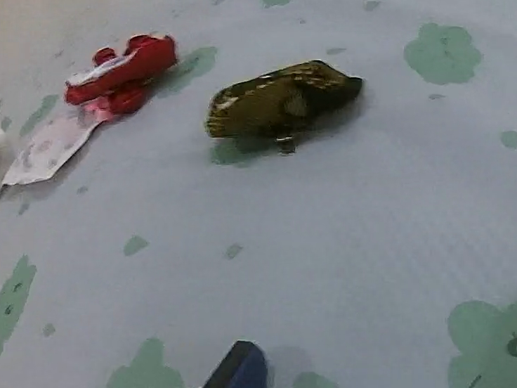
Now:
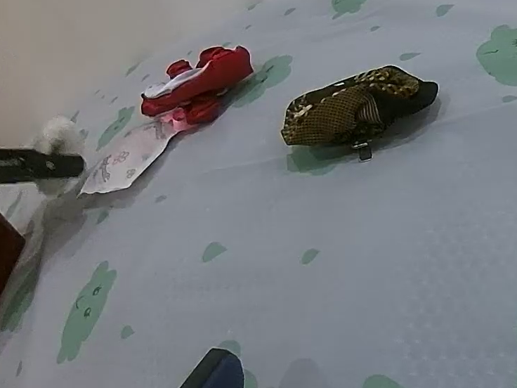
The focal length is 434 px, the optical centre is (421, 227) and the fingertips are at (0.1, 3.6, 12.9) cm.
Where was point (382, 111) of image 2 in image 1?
[307, 105]
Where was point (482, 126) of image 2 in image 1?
[408, 122]
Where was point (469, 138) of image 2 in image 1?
[395, 135]
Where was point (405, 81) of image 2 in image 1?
[331, 76]
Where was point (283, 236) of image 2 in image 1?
[207, 230]
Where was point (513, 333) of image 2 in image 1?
[442, 328]
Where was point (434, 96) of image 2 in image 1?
[358, 92]
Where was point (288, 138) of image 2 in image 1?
[212, 130]
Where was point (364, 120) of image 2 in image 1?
[290, 113]
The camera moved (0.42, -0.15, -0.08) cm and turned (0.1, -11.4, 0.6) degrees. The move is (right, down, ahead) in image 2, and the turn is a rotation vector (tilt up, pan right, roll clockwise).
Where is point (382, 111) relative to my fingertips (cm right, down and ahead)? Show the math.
Match in image 1: (307, 105)
Lens distortion: too large to triangulate
Estimated depth ≈ 18.6 cm
Right of the camera = (x - centre x) · depth / focal length = (382 - 421) · 18.6 / 434 = -1.7 cm
Down from the camera = (y - centre y) · depth / focal length = (111 - 227) · 18.6 / 434 = -5.0 cm
Offset = (right, down, depth) - fingertips = (-1.7, -5.0, 18.6) - (0.1, 3.6, 12.9) = (-1.8, -8.6, 5.7) cm
Would the fingertips close on that exact spot? no
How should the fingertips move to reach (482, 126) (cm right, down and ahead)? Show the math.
Match in image 1: (408, 122)
Lens distortion: too large to triangulate
Estimated depth ≈ 19.0 cm
Right of the camera ≈ 2.7 cm
Down from the camera ≈ -4.6 cm
Offset = (right, down, depth) - fingertips = (2.7, -4.6, 19.0) - (0.1, 3.6, 12.9) = (2.6, -8.2, 6.1) cm
Would the fingertips close on that exact spot? no
